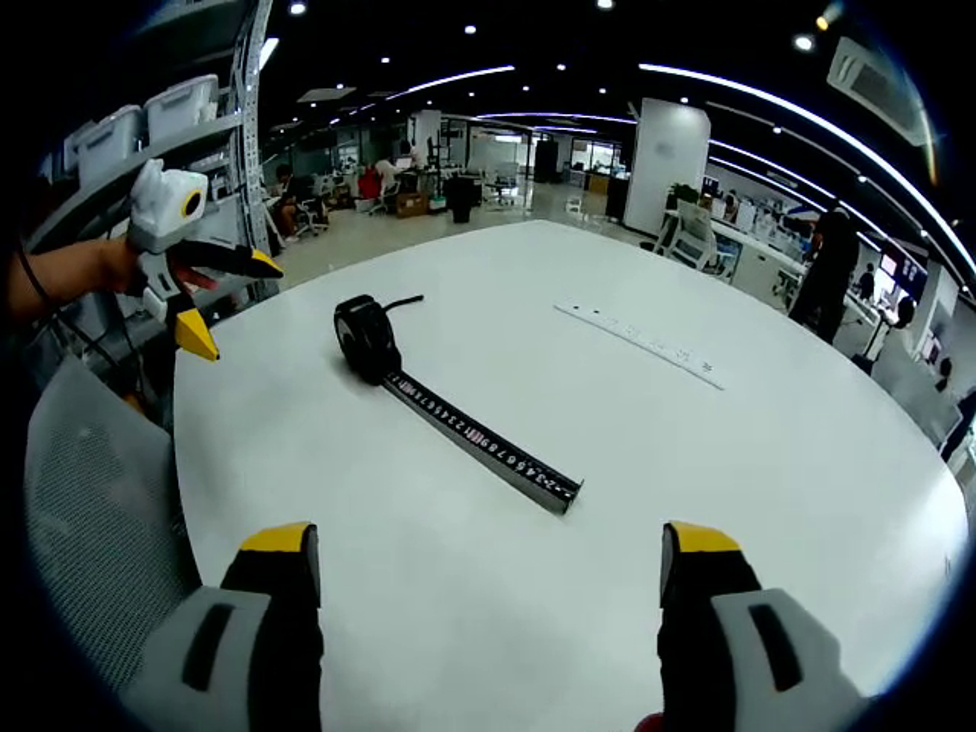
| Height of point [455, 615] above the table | 0 cm |
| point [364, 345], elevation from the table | 5 cm |
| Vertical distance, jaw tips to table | 10 cm |
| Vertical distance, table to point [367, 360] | 3 cm |
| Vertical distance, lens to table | 23 cm |
